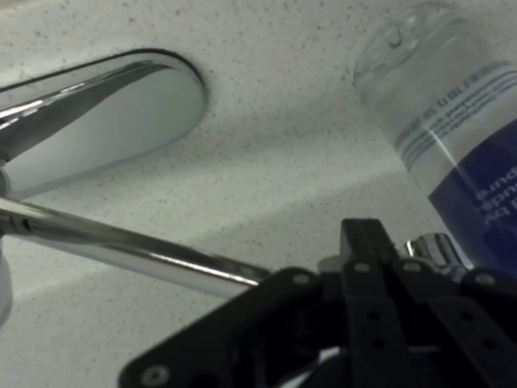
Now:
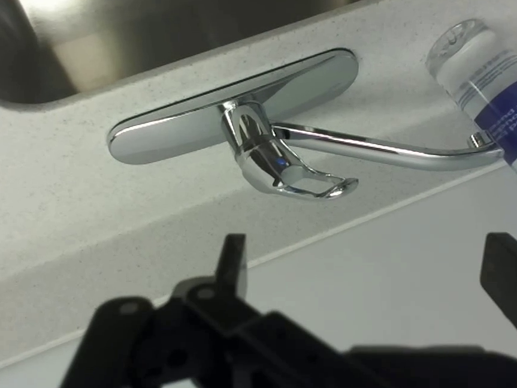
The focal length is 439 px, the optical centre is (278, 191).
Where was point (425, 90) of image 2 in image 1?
[365, 131]
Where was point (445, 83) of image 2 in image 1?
[382, 123]
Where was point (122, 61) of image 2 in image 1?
out of view
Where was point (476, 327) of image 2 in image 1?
out of view
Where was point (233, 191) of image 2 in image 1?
[46, 288]
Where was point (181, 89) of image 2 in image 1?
out of view
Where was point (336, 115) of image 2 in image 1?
[200, 171]
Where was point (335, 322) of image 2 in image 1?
out of view
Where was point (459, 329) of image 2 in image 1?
out of view
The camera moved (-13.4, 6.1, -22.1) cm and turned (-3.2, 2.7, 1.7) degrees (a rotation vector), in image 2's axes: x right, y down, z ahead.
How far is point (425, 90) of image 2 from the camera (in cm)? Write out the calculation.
Same point in image 1: (365, 131)
Lens distortion: small
Corrected for the turn = (365, 131) rotated by (3.2, -2.7, -1.7) degrees = (342, 104)
Shift in x = 342 - 425 = -83 px
Pixels from centre = 342 - 278 = 64 px
Depth = (focal length * move right - pixels from centre * move ahead) / shift = (439 * (-13.4) - 64 * (-22.1)) / (-83) = (-5882.6 - (-1414.4)) / (-83) = -4468.2 / (-83) = 53.8 cm
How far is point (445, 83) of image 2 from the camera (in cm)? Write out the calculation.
Same point in image 1: (382, 123)
Lens distortion: small
Corrected for the turn = (382, 123) rotated by (3.2, -2.7, -1.7) degrees = (359, 96)
Shift in x = 359 - 445 = -86 px
Pixels from centre = 359 - 278 = 81 px
Depth = (focal length * move right - pixels from centre * move ahead) / shift = (439 * (-13.4) - 81 * (-22.1)) / (-86) = (-5882.6 - (-1790.1)) / (-86) = -4092.5 / (-86) = 47.6 cm
